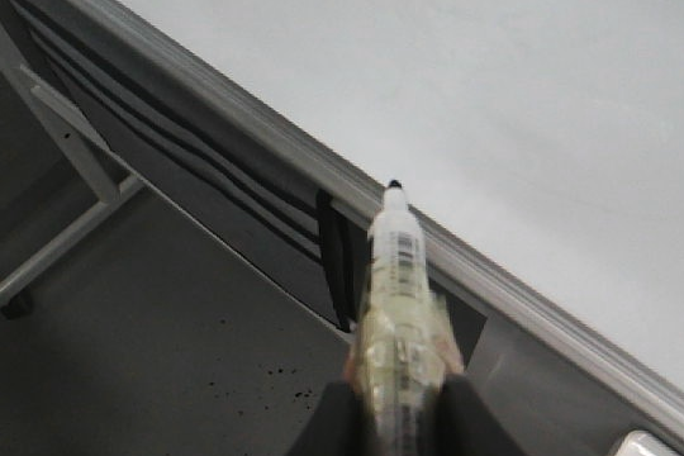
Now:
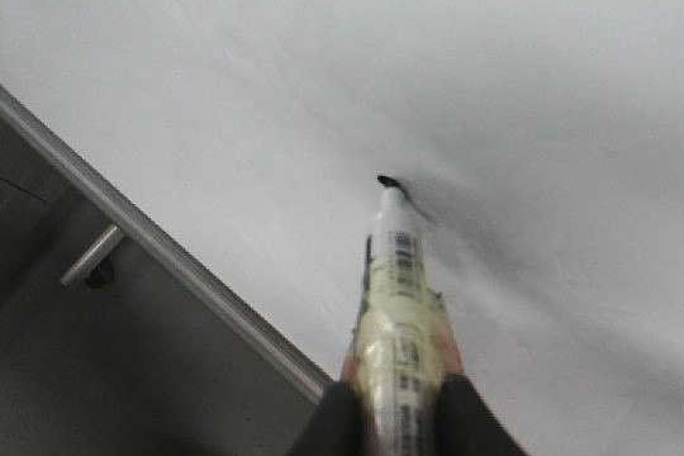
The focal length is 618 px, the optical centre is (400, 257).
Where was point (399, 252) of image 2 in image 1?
moved
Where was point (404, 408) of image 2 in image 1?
moved
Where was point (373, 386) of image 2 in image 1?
moved
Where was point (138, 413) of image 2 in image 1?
[45, 450]
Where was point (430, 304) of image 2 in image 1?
moved
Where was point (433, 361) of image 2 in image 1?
moved
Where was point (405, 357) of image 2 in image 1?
moved
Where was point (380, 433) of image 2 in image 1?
moved
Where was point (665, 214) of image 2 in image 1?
out of view
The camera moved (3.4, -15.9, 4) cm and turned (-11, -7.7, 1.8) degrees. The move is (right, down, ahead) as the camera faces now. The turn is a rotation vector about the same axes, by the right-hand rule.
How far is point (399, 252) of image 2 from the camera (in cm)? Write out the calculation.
Same point in image 1: it moved, so can't triangulate
Depth by eye ≈ 14.0 cm
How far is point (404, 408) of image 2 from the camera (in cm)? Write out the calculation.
Same point in image 1: it moved, so can't triangulate
Depth by eye ≈ 10.3 cm
